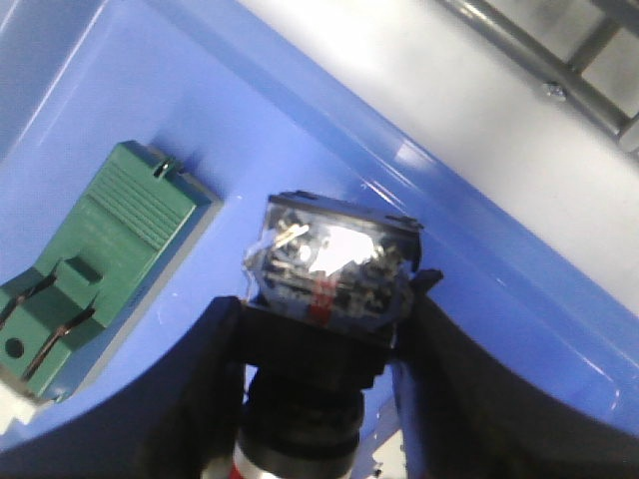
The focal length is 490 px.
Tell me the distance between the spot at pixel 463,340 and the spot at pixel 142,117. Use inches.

Measured point to point, the spot at pixel 463,340 and the spot at pixel 142,117 are 7.4 inches apart.

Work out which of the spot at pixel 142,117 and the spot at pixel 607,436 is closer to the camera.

In the depth comparison of the spot at pixel 142,117 and the spot at pixel 607,436, the closer one is the spot at pixel 607,436.

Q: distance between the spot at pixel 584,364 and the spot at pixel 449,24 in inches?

The spot at pixel 449,24 lies at a distance from the spot at pixel 584,364 of about 6.0 inches.

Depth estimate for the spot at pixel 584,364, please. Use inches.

From the lens, the spot at pixel 584,364 is about 8.1 inches away.

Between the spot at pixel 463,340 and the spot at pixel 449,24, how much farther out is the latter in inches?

The extra depth of the spot at pixel 449,24 over the spot at pixel 463,340 is 4.4 inches.

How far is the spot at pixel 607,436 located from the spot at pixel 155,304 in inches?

The spot at pixel 607,436 and the spot at pixel 155,304 sit about 8.2 inches from each other.

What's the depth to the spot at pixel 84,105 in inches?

In this image, the depth of the spot at pixel 84,105 is roughly 9.2 inches.

